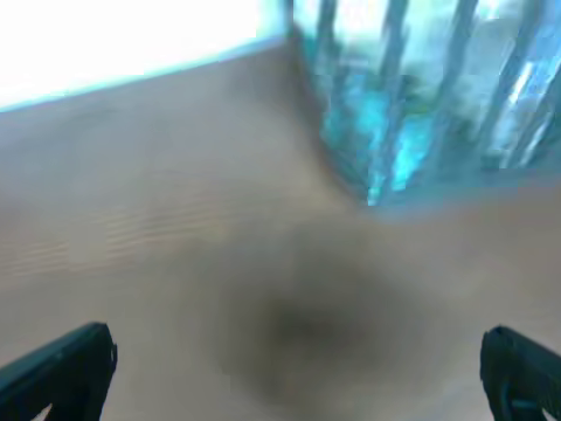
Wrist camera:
Q: Checking: how far is the surface at (117, 97) from my camera right now, in centimeters?
A: 57.5
Q: distance the surface at (147, 54) and the surface at (435, 331)
Answer in centimeters.
A: 56.1
Q: How do the surface at (435, 331) and the surface at (147, 54) compare, which is closer to the camera?
A: surface at (435, 331)
Q: quick check: the surface at (278, 365) or the surface at (352, 130) closer to cam?
A: surface at (352, 130)
